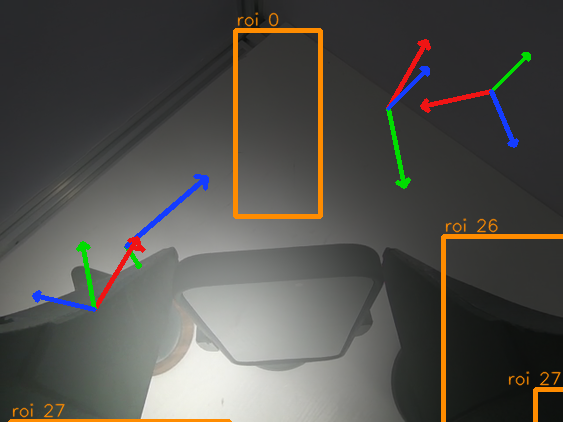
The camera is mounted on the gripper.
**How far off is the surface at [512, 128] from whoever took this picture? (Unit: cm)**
38.8

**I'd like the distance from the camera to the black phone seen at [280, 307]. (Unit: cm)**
13.5

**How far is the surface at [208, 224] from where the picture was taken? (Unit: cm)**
41.3

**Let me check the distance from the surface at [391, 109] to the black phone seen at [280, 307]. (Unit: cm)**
41.1

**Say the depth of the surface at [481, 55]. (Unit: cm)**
35.2

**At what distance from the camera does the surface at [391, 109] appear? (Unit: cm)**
47.1

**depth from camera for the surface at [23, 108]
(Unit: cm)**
36.8

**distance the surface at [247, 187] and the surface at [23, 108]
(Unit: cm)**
25.7

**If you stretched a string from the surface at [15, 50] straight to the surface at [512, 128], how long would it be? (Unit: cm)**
52.4

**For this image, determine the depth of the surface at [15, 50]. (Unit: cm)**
32.7

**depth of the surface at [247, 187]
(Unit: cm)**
43.0

